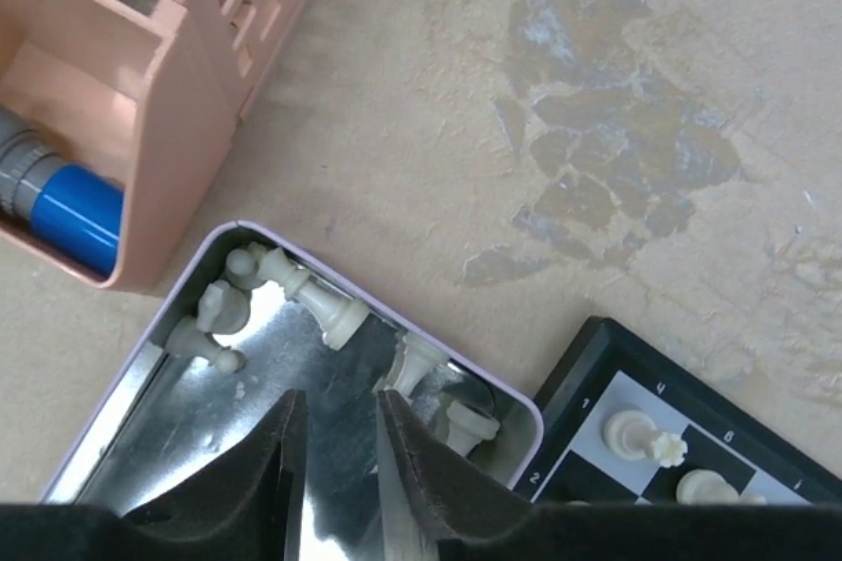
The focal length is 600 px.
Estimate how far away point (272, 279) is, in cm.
20.3
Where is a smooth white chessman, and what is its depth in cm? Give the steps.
Position in the image: (634, 440)
Endpoints: (606, 422), (682, 460)
Size in pixels = √((682 − 606)² + (460 − 422)²) = 85 px
Actual size ≈ 2.9 cm
Distance = focal length × actual size ÷ size in pixels = 600 × 2.9 ÷ 85 = 20.5 cm
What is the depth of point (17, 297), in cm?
21.5
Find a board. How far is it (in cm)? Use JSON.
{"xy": [613, 375], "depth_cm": 21.1}
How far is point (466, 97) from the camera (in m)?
0.221
